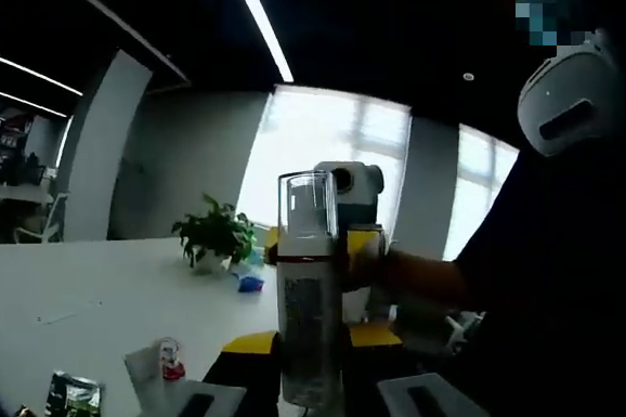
The camera depth at the potted plant is 0.988 m.
To fit around the bottle, the fingers should spread 0.028 m.
The z-distance from the camera to the bottle is 0.097 m.
